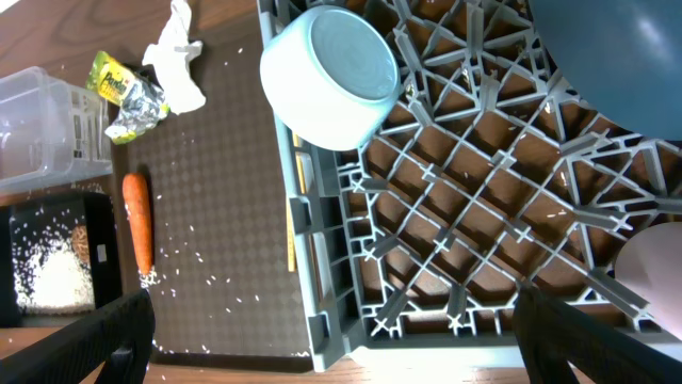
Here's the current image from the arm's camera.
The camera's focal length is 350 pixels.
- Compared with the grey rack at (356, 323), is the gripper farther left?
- yes
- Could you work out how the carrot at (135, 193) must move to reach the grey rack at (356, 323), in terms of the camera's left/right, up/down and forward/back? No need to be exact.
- right by 11 inches, then down by 5 inches, then back by 5 inches
